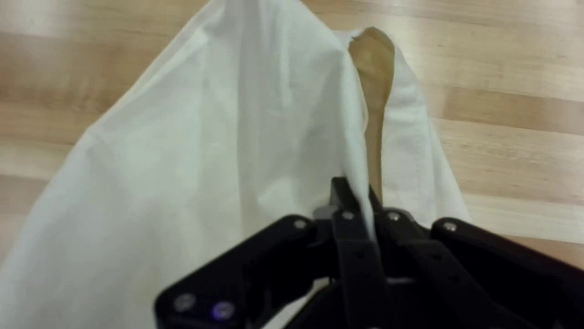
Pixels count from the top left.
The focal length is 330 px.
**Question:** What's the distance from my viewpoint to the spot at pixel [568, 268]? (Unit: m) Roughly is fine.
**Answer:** 0.10 meters from the camera.

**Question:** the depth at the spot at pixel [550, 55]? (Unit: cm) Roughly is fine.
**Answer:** That's 26 centimeters.

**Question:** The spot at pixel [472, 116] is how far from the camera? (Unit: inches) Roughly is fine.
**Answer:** Estimated at 10 inches.

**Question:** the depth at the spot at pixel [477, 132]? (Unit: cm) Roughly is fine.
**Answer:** Close to 25 centimeters.

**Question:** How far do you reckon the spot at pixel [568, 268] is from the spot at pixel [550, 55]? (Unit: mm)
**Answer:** I'd say 227 millimeters.

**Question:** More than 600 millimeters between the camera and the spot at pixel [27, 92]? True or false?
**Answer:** false

